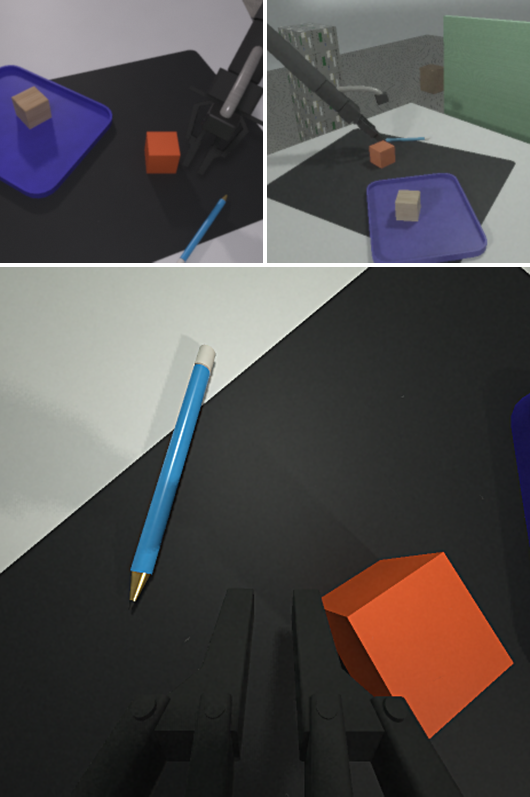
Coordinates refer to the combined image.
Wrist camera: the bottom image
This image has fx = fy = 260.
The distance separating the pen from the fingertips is 7.6 centimeters.
